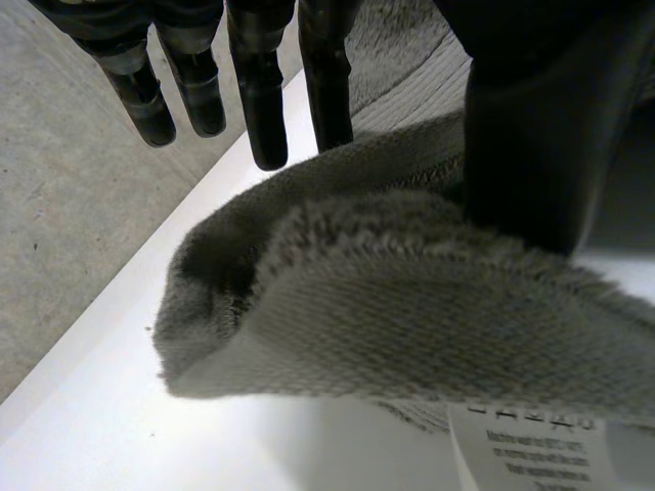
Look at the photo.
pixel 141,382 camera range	35.5 cm
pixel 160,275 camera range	48.9 cm
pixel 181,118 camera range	60.6 cm
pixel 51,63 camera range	50.5 cm
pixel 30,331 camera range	52.0 cm
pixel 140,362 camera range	38.0 cm
